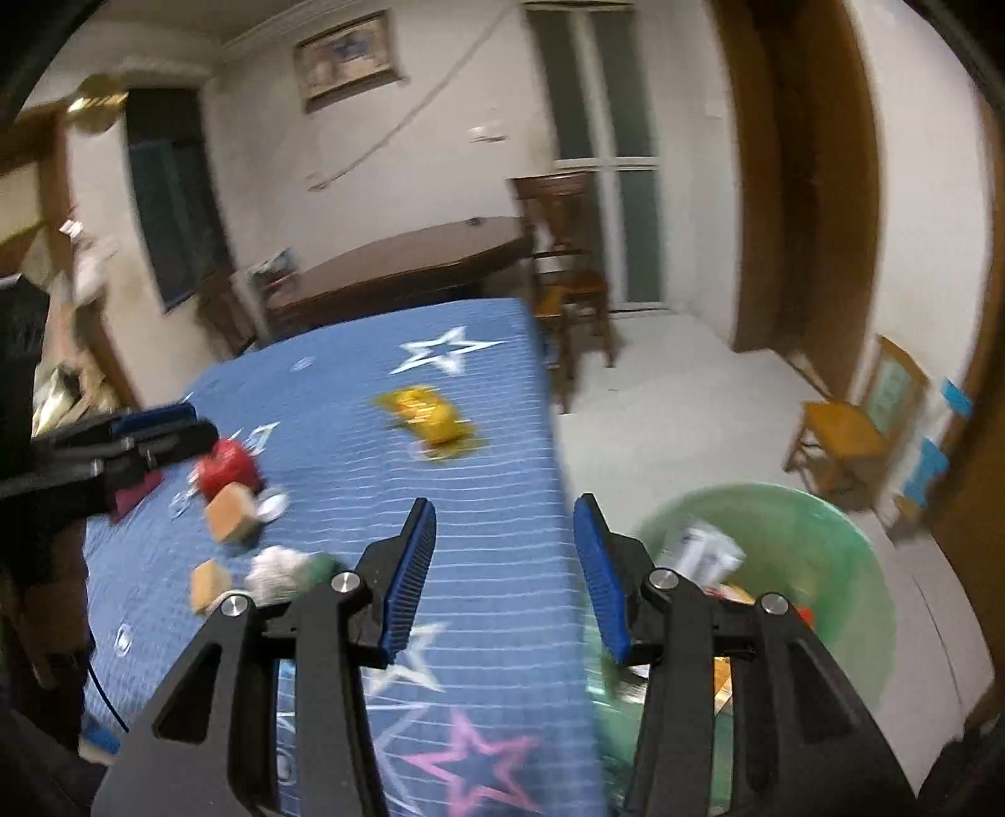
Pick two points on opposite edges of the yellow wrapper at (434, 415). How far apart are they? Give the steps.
Actual size ≈ 4.5 cm
Edges: (415, 434), (449, 402)
Size in pixels = √((449 − 415)² + (434 − 402)²) = 47 px
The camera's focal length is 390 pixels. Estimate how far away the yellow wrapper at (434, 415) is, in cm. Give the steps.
Depth = focal length × actual size ÷ size in pixels = 390 × 4.5 ÷ 47 = 37.3 cm
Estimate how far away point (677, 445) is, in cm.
129.5
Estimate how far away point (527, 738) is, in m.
0.15
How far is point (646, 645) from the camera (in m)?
0.06
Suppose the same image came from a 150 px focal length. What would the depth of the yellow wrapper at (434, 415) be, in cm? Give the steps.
Depth = focal length × actual size ÷ size in pixels = 150 × 4.5 ÷ 47 = 14.4 cm
